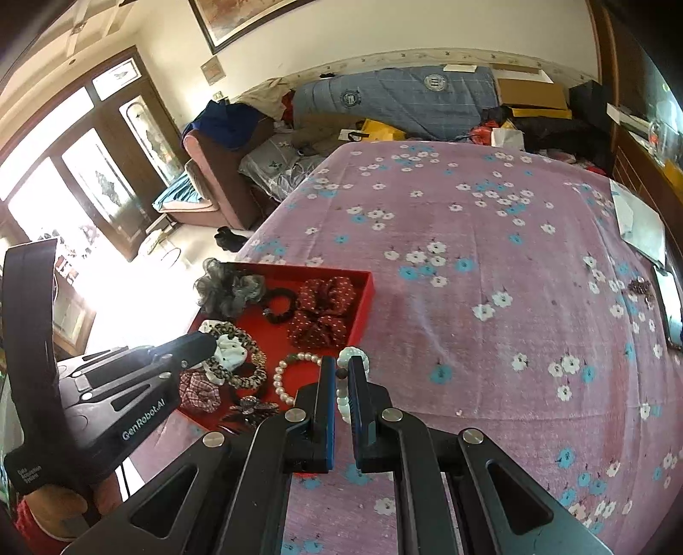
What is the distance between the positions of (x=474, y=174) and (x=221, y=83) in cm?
277.3

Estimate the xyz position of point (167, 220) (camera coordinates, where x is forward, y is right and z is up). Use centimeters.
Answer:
(252.9, -198.6, 86.5)

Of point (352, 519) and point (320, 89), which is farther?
point (320, 89)

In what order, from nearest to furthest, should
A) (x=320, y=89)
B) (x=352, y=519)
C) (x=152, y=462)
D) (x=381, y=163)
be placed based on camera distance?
(x=352, y=519) < (x=152, y=462) < (x=381, y=163) < (x=320, y=89)

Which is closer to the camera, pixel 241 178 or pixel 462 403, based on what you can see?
pixel 462 403

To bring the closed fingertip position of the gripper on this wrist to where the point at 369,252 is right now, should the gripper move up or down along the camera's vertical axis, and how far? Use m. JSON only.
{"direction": "up", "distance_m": 0.098}

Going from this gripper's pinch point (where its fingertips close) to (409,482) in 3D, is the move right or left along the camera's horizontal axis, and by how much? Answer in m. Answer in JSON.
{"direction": "right", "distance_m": 0.016}

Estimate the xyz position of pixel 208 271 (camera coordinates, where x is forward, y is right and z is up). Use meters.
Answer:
(0.339, -0.182, 0.032)

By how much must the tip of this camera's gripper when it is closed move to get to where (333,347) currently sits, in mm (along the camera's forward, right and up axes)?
(160, -5, -23)

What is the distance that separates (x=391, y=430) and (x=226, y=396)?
0.276 meters

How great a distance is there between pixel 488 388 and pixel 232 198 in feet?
6.170

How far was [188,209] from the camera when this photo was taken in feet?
6.494

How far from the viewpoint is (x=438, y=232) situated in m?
0.363

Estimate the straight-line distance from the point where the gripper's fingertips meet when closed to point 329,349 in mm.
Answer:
164

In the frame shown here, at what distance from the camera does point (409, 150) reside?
547 mm

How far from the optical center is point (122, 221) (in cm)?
236.0

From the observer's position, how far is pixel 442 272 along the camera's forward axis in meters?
0.320

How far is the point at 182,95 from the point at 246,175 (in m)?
2.087

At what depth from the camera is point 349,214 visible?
445 mm

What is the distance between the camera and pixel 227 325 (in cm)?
19.6

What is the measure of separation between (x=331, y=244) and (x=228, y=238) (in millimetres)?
1638

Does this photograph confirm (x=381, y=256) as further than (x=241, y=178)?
No

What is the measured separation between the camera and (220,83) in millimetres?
1819

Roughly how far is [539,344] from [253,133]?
1.964 m

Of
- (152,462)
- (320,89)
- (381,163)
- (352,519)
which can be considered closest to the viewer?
(352,519)

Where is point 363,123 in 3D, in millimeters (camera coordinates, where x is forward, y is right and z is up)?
(1351, 159, 1043)

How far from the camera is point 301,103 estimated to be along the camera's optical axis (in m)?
1.531
